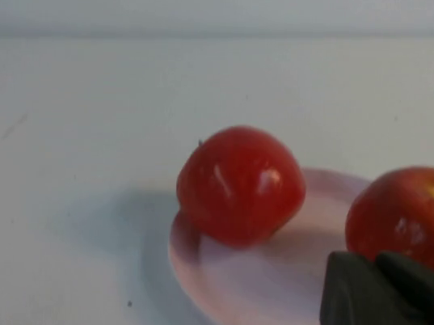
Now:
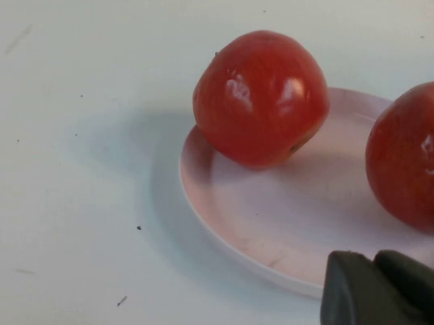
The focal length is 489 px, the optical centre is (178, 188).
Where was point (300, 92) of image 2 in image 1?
[276, 182]
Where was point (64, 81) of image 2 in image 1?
[57, 165]
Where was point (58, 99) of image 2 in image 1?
[51, 183]
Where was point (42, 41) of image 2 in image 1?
[37, 127]
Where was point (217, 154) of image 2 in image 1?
[202, 235]
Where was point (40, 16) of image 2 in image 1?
[36, 102]
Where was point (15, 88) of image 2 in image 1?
[11, 173]
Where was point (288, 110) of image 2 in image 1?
[267, 197]
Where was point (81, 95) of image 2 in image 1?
[73, 179]
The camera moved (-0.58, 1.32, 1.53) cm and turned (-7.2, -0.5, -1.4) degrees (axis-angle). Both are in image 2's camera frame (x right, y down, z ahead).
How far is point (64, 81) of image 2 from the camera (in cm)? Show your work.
In image 1: (57, 165)
Lens distortion: small
With the camera's turn undone = (57, 165) rotated by (7.2, 0.5, 1.4) degrees = (61, 100)
Shift in y = 100 - 81 = 19 px
Pixels from centre = 100 - 188 = -88 px
Depth = (focal length · move down - pixels from centre · move ahead) / shift = (489 · 1.32 - (-88) · 1.53) / 19 = (645.48 - (-134.64)) / 19 = 780.12 / 19 = 41.1 cm
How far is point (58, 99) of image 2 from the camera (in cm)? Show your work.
In image 1: (51, 183)
Lens distortion: small
With the camera's turn undone = (51, 183) rotated by (7.2, 0.5, 1.4) degrees = (55, 118)
Shift in y = 118 - 99 = 19 px
Pixels from centre = 118 - 188 = -70 px
Depth = (focal length · move down - pixels from centre · move ahead) / shift = (489 · 1.32 - (-70) · 1.53) / 19 = (645.48 - (-107.1)) / 19 = 752.58 / 19 = 39.6 cm
